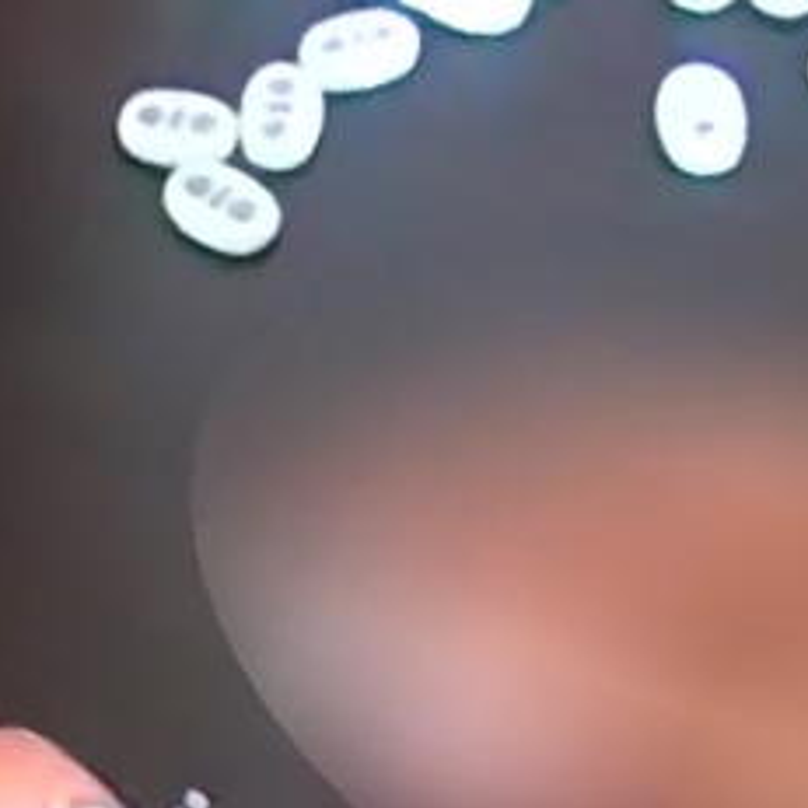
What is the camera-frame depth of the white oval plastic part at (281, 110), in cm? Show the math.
Opposite edges: (281, 61), (281, 172)
Physical size parallel to the image plane ≈ 2.1 cm
Size in pixels = 172 − 61 = 111 px
Focal length ≈ 2020 px
Depth = focal length × physical size / size in pixels = 2020 × 2.1 / 111 = 38.2 cm
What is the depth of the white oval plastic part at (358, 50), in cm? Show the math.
Opposite edges: (297, 61), (421, 41)
Physical size parallel to the image plane ≈ 2.4 cm
Size in pixels = √((421 − 297)² + (61 − 41)²) = 126 px
Depth = focal length × physical size / size in pixels = 2020 × 2.4 / 126 = 38.5 cm
